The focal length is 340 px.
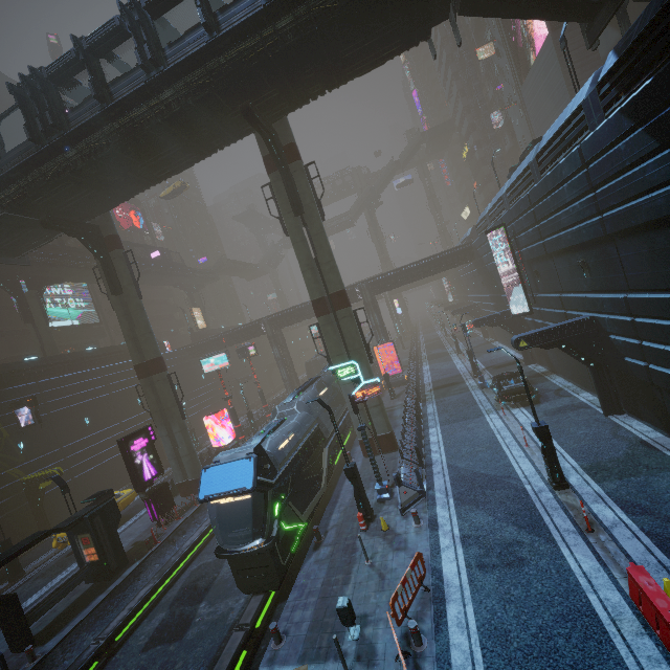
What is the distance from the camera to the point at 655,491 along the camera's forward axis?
1084 cm

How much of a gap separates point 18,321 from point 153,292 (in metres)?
22.3

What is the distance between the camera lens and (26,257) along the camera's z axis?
24766 mm

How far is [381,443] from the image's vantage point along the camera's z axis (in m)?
20.2

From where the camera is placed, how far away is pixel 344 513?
1551cm

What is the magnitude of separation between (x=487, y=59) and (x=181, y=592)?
69.0 metres

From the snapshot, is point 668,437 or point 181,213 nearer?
point 668,437

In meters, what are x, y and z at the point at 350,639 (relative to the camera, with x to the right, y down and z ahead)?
(0.42, 8.48, 9.34)

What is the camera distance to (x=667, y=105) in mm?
8766

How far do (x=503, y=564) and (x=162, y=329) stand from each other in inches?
2394

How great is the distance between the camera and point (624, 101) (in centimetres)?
1061

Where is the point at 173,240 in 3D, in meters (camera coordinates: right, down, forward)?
(-33.92, -19.87, 70.25)

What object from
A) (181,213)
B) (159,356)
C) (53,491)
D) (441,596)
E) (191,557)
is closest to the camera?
(441,596)

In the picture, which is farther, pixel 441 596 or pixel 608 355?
pixel 608 355

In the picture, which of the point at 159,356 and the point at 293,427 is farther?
the point at 159,356

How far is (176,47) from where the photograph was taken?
14555 mm

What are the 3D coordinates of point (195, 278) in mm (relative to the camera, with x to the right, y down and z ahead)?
(-23754, -9519, 56938)

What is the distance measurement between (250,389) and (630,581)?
56.3 metres

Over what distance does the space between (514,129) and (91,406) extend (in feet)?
206

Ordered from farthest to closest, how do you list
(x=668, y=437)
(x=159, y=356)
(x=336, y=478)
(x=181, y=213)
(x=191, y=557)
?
(x=181, y=213)
(x=159, y=356)
(x=336, y=478)
(x=191, y=557)
(x=668, y=437)

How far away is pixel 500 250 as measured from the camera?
2538 centimetres

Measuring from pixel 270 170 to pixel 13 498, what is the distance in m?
30.0

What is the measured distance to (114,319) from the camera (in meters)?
53.7
